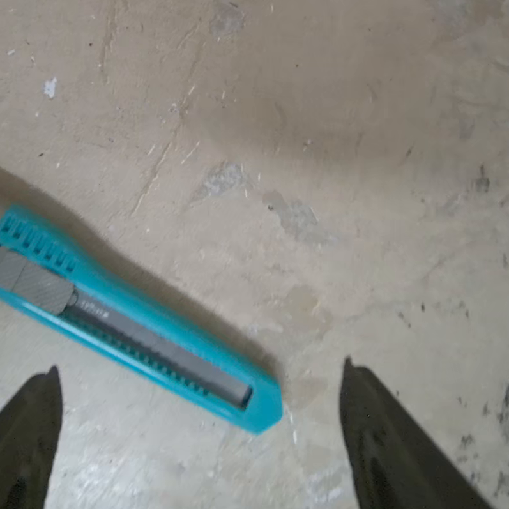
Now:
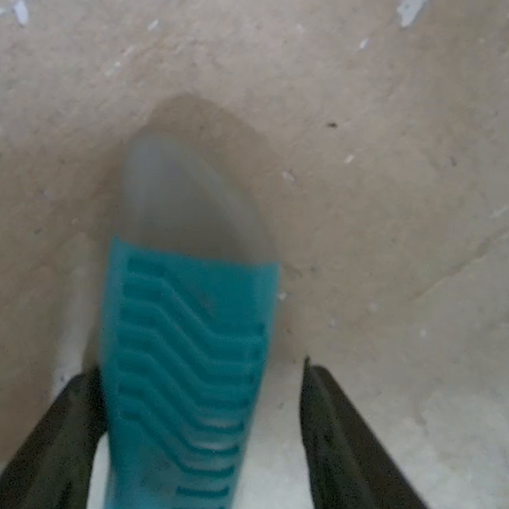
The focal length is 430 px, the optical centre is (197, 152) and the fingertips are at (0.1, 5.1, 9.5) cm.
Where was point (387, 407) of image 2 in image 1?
[152, 279]
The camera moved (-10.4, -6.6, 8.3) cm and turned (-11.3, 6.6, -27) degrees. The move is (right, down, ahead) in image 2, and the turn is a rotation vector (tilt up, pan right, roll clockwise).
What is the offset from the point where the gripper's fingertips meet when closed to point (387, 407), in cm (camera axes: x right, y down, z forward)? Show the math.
In image 1: (152, 279)
Lens distortion: small
Corrected for the turn = (152, 279) rotated by (11.3, -6.6, 27) degrees = (72, 151)
Parallax in x = 72 − 387 = -315 px
Pixels from centre = 72 − 197 = -125 px
Depth = (focal length × move right − pixels from centre × move ahead) / parallax = (430 × (-10.4) − (-125) × 8.3) / (-315) = (-4472 − (-1037.5)) / (-315) = -3434.5 / (-315) = 10.9 cm
Right of the camera ≈ 4.8 cm
Down from the camera ≈ 6.0 cm
From the fingertips = (right, down, depth) − fingertips = (4.8, 6.0, 10.9) − (0.1, 5.1, 9.5) = (4.7, 0.9, 1.4) cm
Between the fingers? maybe
